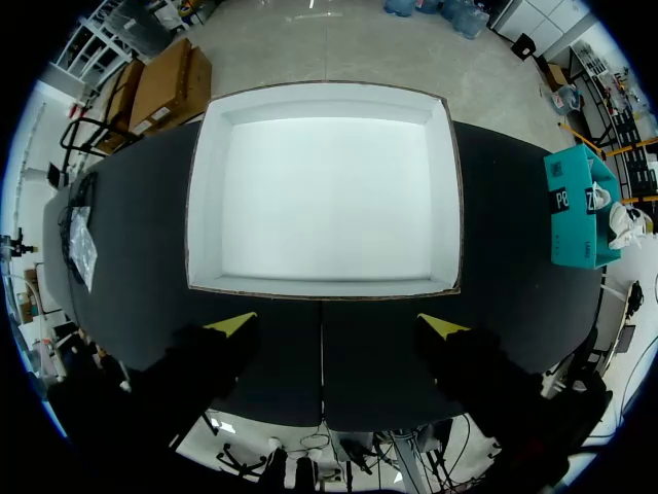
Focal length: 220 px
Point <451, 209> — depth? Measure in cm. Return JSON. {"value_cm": 27}
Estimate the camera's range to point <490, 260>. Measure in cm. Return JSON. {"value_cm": 35}
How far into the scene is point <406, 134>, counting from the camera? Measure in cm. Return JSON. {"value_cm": 35}
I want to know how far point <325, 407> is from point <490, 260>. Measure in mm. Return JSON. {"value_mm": 456}
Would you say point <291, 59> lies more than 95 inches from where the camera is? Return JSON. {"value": false}
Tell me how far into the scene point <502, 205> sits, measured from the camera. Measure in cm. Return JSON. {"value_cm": 35}
